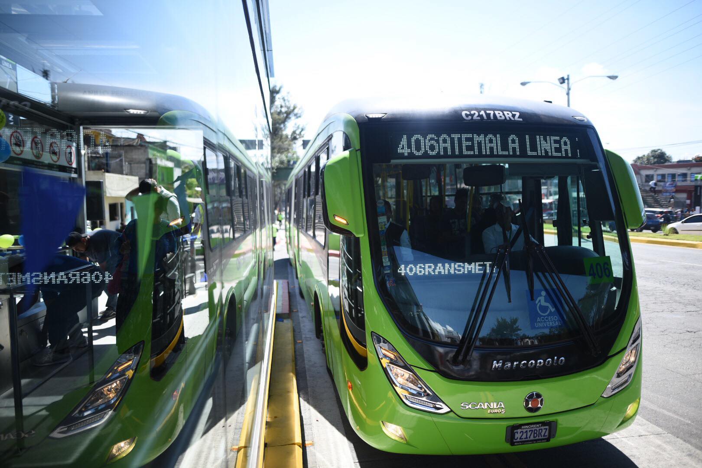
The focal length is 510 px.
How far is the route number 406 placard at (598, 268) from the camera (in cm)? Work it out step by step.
Opposite edges: (584, 270), (612, 270)
Real size ≈ 21.8 cm
Size in pixels = 612 - 584 = 28 px
Depth = focal length × real size / size in pixels = 510 × 21.8 / 28 = 397.1 cm
